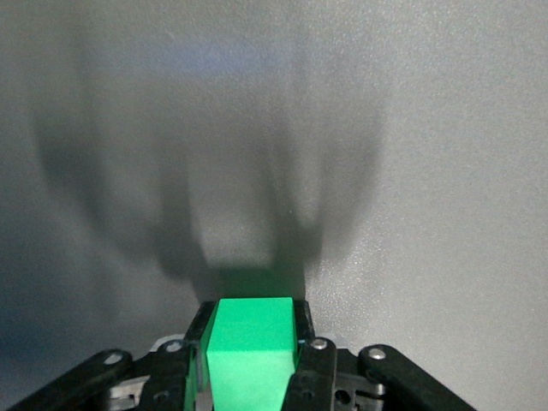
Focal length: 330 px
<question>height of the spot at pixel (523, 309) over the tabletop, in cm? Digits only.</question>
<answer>0.0</answer>
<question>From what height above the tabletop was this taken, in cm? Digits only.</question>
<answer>13.4</answer>
